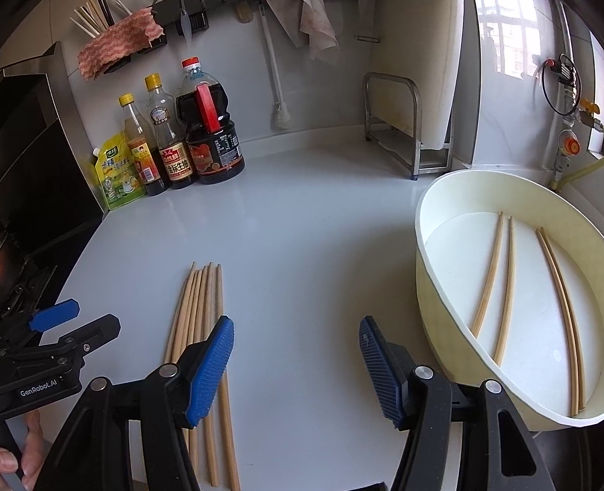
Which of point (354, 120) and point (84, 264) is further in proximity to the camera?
point (354, 120)

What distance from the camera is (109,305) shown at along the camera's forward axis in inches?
10.20

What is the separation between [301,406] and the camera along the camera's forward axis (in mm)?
159

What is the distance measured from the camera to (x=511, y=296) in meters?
0.164

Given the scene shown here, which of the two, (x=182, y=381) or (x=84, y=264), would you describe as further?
(x=84, y=264)

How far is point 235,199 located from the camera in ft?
1.319

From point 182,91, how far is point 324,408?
0.511m

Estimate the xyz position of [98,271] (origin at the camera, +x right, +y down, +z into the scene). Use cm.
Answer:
(-34.6, 3.7, 32.1)

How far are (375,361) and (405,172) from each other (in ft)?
1.281

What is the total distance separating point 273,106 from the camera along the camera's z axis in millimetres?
478

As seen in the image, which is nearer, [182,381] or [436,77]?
[182,381]

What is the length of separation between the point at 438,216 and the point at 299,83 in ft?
1.319

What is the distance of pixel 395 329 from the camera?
0.644 ft

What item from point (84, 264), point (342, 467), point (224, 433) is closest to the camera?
point (342, 467)

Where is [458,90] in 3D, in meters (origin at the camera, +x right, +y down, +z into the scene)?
(0.245, -0.250, 0.281)

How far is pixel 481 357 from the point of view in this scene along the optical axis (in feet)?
0.301

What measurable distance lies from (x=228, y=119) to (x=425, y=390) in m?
0.498

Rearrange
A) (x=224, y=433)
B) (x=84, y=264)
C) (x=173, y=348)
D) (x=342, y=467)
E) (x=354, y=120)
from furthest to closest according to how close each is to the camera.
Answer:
(x=354, y=120)
(x=84, y=264)
(x=173, y=348)
(x=224, y=433)
(x=342, y=467)

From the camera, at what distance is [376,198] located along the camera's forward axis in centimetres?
34.9

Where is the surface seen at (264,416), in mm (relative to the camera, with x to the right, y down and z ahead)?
(-28, 128, 155)

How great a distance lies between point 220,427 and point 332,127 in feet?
1.854

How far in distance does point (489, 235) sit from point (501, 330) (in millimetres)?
125

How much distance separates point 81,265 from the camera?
1.139ft
